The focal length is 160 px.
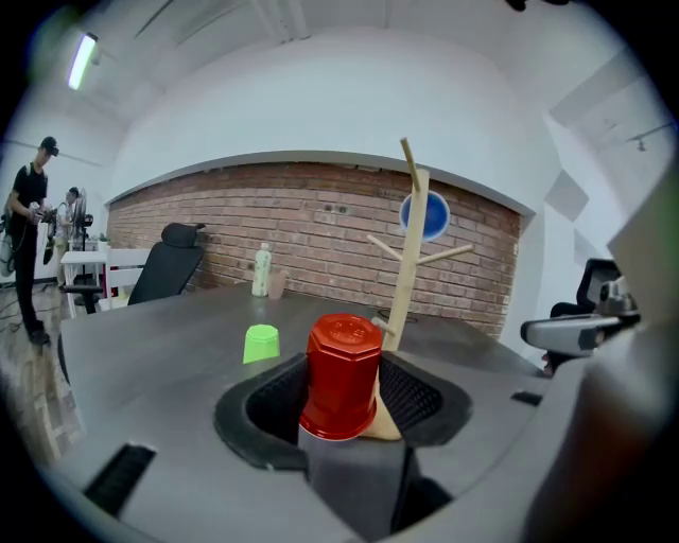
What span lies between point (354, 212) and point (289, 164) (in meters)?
0.47

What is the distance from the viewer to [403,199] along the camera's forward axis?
0.72m

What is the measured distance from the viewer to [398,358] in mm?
81

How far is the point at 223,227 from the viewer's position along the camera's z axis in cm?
83.7

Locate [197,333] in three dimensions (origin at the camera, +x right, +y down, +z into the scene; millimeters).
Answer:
(-324, 141, 276)

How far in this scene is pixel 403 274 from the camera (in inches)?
7.67

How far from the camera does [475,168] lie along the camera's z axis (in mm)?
542

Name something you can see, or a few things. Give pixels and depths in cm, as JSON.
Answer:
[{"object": "red cup", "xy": [341, 371], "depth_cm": 8.0}]

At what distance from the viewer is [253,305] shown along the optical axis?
516 millimetres

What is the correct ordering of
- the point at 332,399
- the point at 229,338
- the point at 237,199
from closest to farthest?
the point at 332,399, the point at 229,338, the point at 237,199

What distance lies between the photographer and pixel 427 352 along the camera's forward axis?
383 mm

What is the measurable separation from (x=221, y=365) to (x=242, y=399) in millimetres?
270

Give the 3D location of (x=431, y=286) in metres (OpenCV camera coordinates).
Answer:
(0.449, 0.076, 0.734)

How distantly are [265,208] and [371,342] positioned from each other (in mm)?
918

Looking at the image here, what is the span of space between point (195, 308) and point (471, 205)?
1.27 m

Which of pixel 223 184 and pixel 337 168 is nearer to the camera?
pixel 337 168

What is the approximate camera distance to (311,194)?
76.9cm

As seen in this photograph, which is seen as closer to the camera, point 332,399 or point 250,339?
point 332,399
